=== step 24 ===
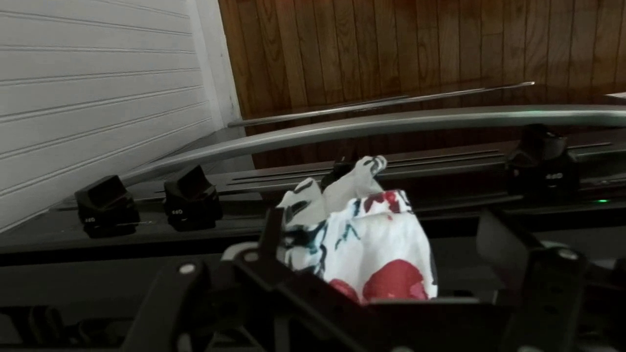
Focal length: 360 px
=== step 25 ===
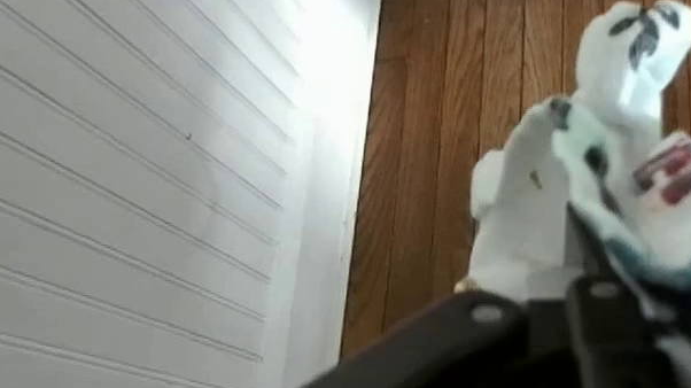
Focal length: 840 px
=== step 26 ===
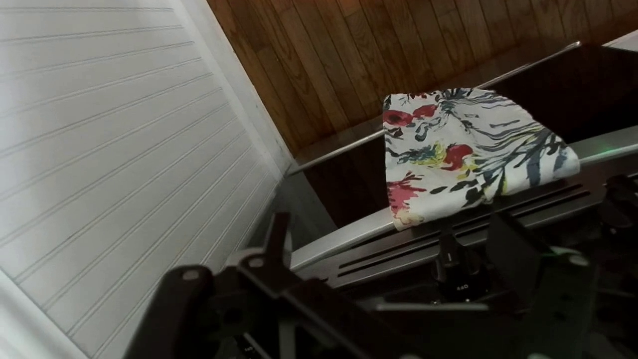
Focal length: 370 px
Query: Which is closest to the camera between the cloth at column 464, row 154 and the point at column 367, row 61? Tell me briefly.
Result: Should be the cloth at column 464, row 154.
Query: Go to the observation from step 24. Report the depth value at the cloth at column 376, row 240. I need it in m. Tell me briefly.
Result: Roughly 0.197 metres from the viewpoint.
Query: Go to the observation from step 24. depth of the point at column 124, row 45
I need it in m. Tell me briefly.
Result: Around 0.699 metres.
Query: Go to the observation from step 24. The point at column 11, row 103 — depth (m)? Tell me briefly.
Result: 0.478 metres from the camera.
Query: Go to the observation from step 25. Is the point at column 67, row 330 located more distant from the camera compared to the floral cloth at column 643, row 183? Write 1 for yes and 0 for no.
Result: 1
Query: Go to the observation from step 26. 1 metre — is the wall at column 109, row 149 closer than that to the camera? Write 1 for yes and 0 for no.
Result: 1
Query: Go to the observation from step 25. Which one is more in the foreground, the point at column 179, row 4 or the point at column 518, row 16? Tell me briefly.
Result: That would be the point at column 179, row 4.
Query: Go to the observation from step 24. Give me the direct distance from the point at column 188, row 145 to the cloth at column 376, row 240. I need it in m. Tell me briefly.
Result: 0.765 metres
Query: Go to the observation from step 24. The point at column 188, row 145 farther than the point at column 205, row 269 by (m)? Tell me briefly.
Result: 0.764 metres more distance.
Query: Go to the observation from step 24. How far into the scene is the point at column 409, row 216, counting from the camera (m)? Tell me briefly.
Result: Somewhere near 0.208 metres.
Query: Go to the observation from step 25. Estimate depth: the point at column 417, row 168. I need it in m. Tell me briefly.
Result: Close to 1.202 metres.
